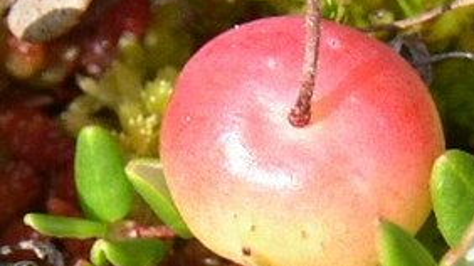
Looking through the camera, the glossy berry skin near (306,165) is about 9.4 centimeters away.
